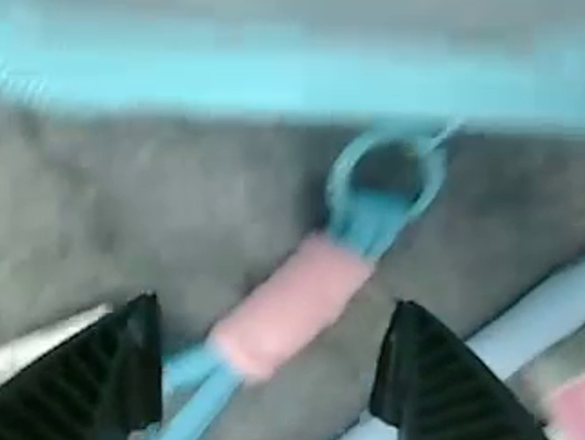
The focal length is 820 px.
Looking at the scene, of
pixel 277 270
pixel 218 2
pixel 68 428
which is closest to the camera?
pixel 68 428

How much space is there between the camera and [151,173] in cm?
15.8

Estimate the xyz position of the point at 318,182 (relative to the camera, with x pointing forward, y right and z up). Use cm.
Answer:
(16.2, 0.5, 0.7)

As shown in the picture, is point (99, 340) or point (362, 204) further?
point (362, 204)

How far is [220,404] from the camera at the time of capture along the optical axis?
0.177 metres

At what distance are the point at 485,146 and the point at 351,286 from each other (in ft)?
0.124

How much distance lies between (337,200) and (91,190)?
4.8 centimetres

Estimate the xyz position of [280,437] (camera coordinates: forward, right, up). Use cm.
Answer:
(18.2, -0.3, -4.8)

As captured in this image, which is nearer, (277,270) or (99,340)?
(99,340)

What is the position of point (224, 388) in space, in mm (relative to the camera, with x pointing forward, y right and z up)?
(176, -15, -36)

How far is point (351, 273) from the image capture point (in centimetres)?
16.4

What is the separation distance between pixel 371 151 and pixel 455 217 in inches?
0.88

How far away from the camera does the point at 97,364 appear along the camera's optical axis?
0.113 metres

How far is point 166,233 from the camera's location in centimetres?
16.3

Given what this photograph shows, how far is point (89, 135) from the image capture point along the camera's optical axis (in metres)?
0.154

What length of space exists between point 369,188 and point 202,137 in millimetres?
35

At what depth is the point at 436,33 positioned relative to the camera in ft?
0.504

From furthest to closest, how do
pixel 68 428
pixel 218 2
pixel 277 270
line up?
pixel 277 270, pixel 218 2, pixel 68 428

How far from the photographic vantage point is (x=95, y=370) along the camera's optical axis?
0.368 ft

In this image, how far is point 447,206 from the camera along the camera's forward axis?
16.6 centimetres

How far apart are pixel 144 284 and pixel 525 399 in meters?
0.087

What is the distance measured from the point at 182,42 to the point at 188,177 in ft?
0.087
